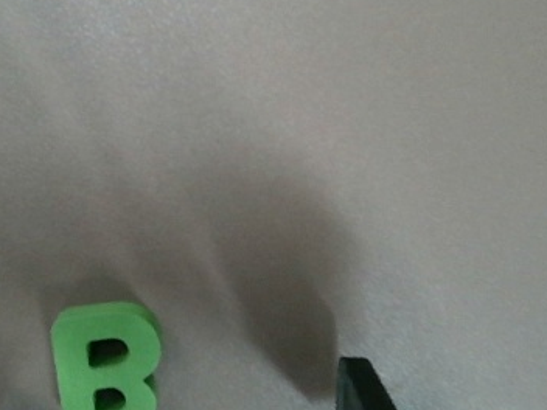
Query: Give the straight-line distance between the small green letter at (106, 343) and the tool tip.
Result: 1.1 in
